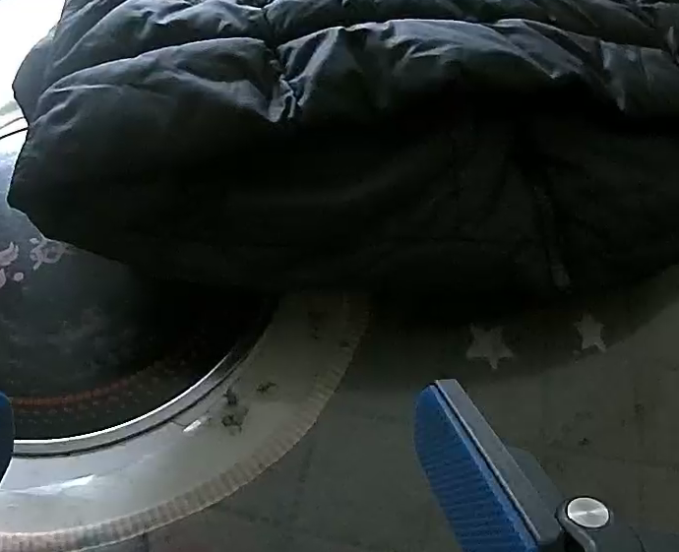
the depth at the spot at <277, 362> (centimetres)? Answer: 29.0 cm
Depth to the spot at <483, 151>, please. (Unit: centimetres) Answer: 28.0 cm
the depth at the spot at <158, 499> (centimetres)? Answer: 23.9 cm
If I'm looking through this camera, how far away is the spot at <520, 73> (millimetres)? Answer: 276 mm
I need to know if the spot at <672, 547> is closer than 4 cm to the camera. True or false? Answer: false
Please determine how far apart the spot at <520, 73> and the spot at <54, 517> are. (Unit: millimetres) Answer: 295 mm
